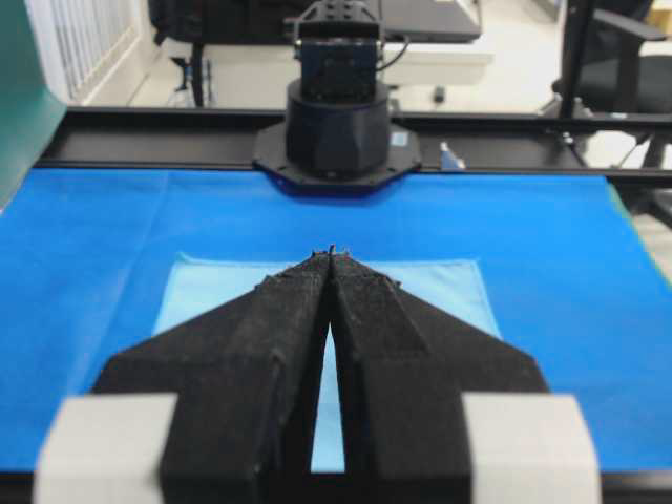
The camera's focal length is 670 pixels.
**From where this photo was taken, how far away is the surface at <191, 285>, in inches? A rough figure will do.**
Somewhere near 6in.

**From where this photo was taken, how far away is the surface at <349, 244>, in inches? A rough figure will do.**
Somewhere near 27in.

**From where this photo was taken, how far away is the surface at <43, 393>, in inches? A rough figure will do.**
Somewhere near 4in.

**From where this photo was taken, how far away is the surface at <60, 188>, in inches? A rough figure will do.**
Somewhere near 31in.

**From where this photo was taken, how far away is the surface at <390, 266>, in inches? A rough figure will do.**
Somewhere near 25in.

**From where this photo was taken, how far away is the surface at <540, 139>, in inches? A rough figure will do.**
Somewhere near 36in.

